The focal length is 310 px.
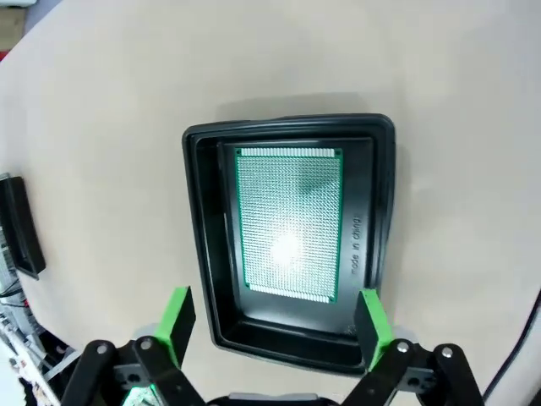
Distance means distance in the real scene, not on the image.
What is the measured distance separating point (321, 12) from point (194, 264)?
235 mm

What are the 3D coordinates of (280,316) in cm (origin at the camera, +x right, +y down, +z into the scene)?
(0.9, 9.3, 25.4)

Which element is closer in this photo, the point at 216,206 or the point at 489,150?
the point at 489,150

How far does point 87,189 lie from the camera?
12.20 inches

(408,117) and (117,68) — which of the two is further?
(117,68)

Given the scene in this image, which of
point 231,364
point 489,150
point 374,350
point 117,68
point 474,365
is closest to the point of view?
point 374,350

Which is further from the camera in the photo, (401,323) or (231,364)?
(231,364)

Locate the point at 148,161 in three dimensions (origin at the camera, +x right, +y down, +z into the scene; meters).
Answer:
(-0.112, -0.046, 0.261)

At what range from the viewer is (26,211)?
0.39m

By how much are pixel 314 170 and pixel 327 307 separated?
0.11 m

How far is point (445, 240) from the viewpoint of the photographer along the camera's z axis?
0.18 m

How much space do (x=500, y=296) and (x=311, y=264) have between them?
0.15 meters

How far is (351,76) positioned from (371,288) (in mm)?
137

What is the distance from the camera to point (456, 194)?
6.84 inches

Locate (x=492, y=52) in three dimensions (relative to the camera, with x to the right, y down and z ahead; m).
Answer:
(0.141, -0.100, 0.135)

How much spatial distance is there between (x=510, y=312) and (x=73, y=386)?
274mm

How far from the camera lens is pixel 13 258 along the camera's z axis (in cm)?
44.2

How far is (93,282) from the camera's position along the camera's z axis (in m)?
0.36

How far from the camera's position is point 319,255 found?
22.4 cm

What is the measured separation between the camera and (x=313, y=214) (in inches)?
8.50

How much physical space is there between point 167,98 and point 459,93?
0.22 meters

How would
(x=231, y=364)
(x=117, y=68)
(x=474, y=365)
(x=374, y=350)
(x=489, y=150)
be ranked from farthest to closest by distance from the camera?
(x=231, y=364) > (x=117, y=68) > (x=474, y=365) > (x=489, y=150) > (x=374, y=350)

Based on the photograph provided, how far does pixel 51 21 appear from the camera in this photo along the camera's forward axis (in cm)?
27.1
